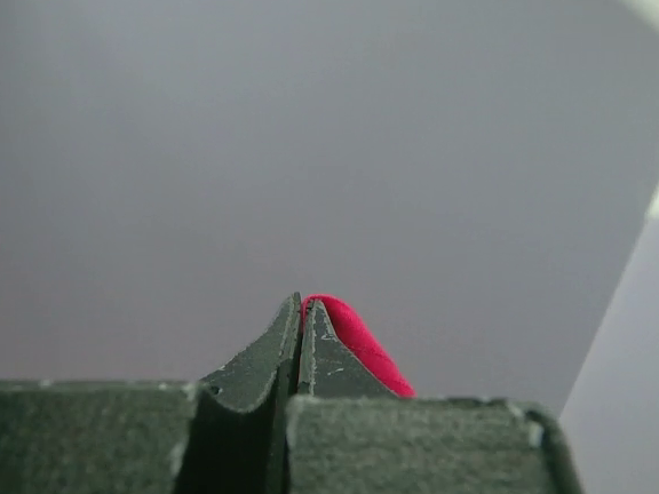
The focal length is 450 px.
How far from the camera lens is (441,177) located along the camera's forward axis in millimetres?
750

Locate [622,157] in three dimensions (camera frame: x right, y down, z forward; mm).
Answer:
(562, -172, 859)

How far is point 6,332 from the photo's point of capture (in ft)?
2.05

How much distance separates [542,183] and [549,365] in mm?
397

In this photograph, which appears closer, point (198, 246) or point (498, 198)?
point (198, 246)

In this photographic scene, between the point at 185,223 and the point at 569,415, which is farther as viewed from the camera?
the point at 569,415

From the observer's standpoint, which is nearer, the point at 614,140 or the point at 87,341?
the point at 87,341

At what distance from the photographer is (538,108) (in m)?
0.77

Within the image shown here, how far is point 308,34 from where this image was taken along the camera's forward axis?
0.63m

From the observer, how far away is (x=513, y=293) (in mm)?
862

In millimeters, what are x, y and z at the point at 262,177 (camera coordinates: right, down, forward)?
(-100, -103, 668)

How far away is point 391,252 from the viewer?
76.1 centimetres

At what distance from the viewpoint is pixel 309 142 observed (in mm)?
672

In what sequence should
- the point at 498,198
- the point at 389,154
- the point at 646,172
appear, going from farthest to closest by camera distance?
the point at 646,172 > the point at 498,198 > the point at 389,154

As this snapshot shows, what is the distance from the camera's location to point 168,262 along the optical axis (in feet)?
2.18

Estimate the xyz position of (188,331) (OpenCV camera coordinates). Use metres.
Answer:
(-0.223, 0.133, 0.702)

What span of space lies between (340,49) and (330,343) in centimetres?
62.9

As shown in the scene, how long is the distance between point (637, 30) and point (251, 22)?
681 mm

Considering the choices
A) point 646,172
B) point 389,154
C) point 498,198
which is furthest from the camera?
point 646,172

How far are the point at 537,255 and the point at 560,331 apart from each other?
0.629ft

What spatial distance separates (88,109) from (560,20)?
74.1 centimetres

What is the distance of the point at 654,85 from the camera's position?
0.84 meters

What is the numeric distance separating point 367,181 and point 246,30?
0.28 m
